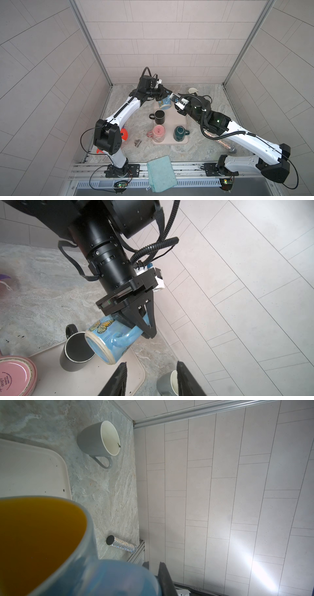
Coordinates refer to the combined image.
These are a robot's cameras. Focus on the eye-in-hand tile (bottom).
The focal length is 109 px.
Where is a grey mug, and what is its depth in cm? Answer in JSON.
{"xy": [98, 440], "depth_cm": 28.3}
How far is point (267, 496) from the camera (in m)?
0.560
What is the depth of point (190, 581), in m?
0.797
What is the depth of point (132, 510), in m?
0.649
